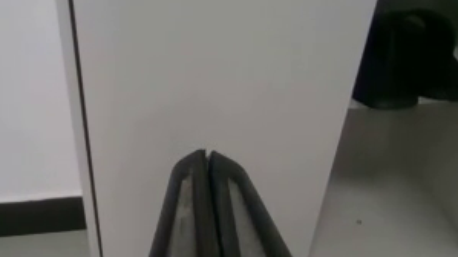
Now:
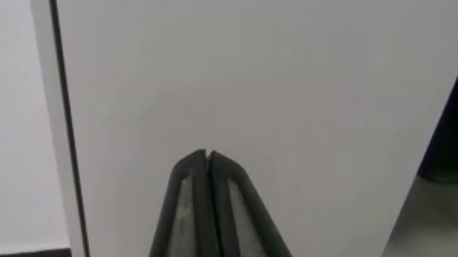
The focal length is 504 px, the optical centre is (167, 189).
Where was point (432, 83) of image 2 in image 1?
[356, 9]
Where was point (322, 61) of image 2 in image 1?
out of view
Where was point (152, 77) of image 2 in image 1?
out of view
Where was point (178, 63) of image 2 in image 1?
out of view
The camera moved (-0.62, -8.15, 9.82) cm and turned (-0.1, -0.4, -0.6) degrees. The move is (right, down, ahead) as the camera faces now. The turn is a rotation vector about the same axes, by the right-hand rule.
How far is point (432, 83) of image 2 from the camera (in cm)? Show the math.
Match in image 1: (356, 9)
Lens distortion: small
Corrected for the turn = (356, 9) rotated by (0.1, 0.4, 0.6) degrees = (362, 10)
Disparity in y = 10 − 83 = -73 px
Pixels from centre = 10 − 189 = -179 px
Depth = (focal length × move down − pixels from centre × move ahead) / disparity = (504 × (-8.15) − (-179) × 9.82) / (-73) = (-4107.6 − (-1757.78)) / (-73) = -2349.82 / (-73) = 32.2 cm
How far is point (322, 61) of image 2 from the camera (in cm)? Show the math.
Match in image 1: out of view, so can't triangulate
Estimated depth ≈ 29.1 cm
